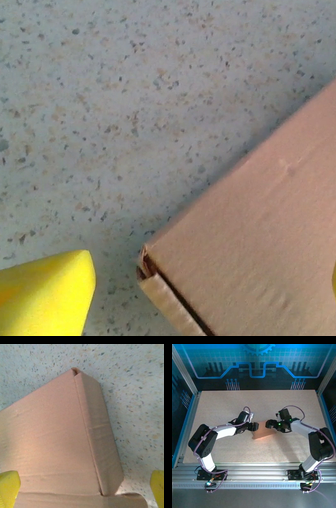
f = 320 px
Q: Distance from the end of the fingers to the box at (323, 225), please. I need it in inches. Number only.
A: 1.9
